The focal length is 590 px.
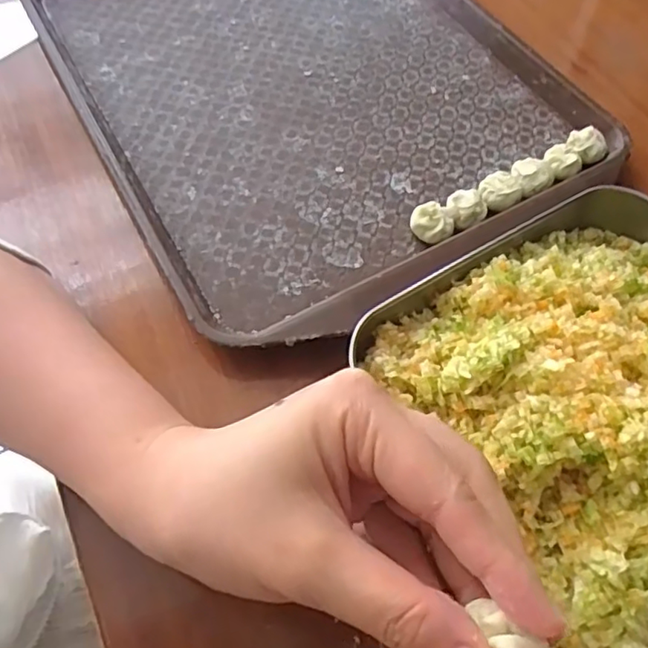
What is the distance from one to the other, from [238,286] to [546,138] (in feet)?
0.77

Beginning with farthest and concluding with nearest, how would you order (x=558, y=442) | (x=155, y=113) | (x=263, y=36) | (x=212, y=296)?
(x=263, y=36), (x=155, y=113), (x=212, y=296), (x=558, y=442)

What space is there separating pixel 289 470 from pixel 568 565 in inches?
4.67

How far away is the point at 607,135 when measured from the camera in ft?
1.21

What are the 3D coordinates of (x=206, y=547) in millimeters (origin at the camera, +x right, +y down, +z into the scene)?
(-35, 67, 188)

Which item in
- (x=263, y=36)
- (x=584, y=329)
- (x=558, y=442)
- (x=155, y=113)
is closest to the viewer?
(x=558, y=442)

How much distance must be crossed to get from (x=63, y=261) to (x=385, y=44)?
0.28 m

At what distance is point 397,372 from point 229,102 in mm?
244

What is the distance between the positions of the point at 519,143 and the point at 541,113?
0.04 meters

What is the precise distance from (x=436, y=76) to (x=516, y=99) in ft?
0.20

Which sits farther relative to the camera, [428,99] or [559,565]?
[428,99]

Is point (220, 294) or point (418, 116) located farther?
point (418, 116)

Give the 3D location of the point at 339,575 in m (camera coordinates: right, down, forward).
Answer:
(0.005, 0.071, 0.174)

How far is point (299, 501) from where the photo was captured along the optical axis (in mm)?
184

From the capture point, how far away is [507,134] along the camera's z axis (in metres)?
0.39

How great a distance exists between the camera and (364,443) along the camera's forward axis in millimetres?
185

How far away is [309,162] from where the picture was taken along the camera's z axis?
1.225 ft

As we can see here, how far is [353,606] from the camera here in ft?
0.57

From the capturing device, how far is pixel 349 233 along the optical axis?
1.138 ft

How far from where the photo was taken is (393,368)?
263mm

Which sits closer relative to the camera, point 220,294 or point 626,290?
point 626,290

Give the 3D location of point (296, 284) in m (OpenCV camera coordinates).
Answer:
(-0.015, -0.022, 0.329)

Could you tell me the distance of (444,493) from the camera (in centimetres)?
17.5
